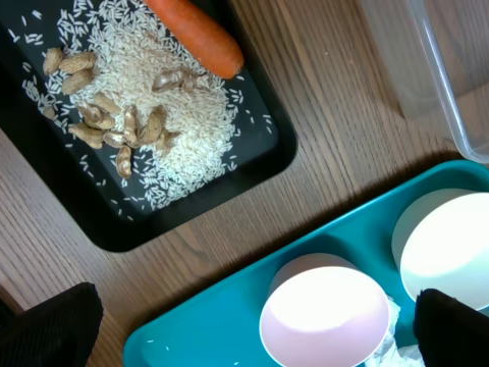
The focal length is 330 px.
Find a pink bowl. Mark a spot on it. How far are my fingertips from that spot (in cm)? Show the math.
Where the fingertips would meet: pixel (255, 301), depth ~ 9.5 cm
Pink bowl: pixel (324, 317), depth ~ 34.9 cm
Ahead = object depth - fingertip depth = 34.9 - 9.5 = 25.4 cm
Right of the fingertips ~ 7.0 cm
Down from the fingertips ~ 10.7 cm
Straight-line distance = sqrt(ahead**2 + right**2 + down**2) = sqrt(25.4**2 + 7.0**2 + 10.7**2) = 28.4 cm
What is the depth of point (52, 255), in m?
0.31
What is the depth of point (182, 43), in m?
0.24
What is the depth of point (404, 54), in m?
0.27
